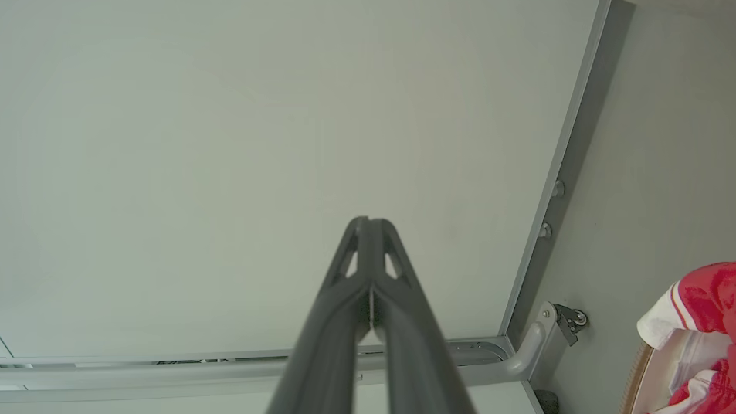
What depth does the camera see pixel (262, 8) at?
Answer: The depth is 53.2 cm.
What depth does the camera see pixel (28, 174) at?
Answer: The depth is 60.2 cm.
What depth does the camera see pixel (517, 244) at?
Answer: The depth is 81.1 cm.
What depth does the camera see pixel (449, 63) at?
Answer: The depth is 60.0 cm.
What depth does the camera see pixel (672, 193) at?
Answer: The depth is 54.7 cm.
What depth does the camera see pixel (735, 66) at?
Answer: The depth is 44.8 cm.
